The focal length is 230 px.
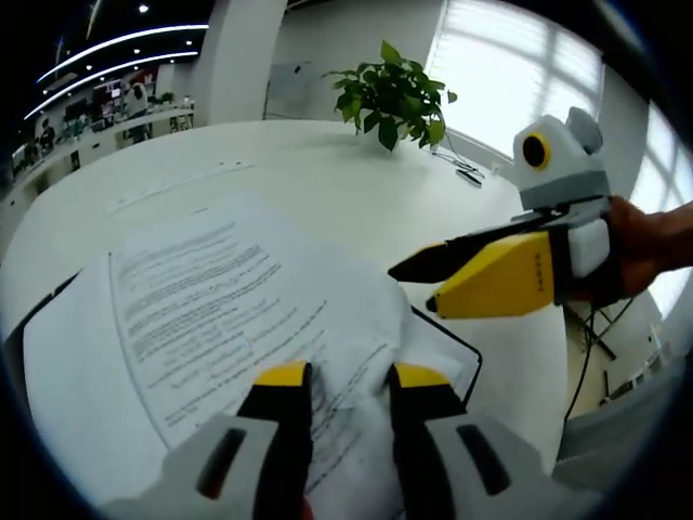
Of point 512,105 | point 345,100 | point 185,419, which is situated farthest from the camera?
point 512,105

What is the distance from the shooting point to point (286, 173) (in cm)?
35.8

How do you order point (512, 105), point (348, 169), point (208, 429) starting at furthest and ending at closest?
point (512, 105) > point (348, 169) > point (208, 429)

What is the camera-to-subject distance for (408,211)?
340mm

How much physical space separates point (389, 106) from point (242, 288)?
0.619 metres

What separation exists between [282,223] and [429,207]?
0.264m

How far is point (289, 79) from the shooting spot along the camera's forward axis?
7.613 ft

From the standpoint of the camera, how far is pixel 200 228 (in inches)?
7.64

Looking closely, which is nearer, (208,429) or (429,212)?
(208,429)

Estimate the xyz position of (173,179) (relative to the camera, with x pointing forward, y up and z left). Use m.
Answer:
(0.282, 0.135, 0.296)

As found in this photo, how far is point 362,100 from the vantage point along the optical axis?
530 mm

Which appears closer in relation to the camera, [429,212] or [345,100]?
[429,212]

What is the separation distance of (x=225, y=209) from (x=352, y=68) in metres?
2.716

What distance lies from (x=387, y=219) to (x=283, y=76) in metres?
3.369

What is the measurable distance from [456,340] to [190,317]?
0.202 metres

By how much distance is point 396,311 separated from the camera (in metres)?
0.162

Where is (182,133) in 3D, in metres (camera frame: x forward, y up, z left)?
(0.562, 0.453, 0.601)

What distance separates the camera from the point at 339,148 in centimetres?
58.0

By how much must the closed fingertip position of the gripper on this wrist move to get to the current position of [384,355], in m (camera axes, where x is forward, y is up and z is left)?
(0.018, -0.002, -0.019)

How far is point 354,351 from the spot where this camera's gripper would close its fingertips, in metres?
0.018

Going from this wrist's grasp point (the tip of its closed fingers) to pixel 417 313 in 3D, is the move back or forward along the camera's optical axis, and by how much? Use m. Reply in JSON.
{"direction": "forward", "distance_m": 0.066}

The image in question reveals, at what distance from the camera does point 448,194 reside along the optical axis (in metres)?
0.481

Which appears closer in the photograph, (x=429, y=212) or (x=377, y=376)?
(x=377, y=376)

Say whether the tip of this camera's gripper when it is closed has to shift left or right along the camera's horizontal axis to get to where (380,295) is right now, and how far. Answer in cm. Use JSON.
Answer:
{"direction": "right", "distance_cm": 2.1}

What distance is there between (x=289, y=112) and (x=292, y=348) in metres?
3.368

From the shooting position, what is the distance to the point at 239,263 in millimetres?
171

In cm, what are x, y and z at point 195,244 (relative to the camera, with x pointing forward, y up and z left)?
(17.5, 1.4, 14.1)
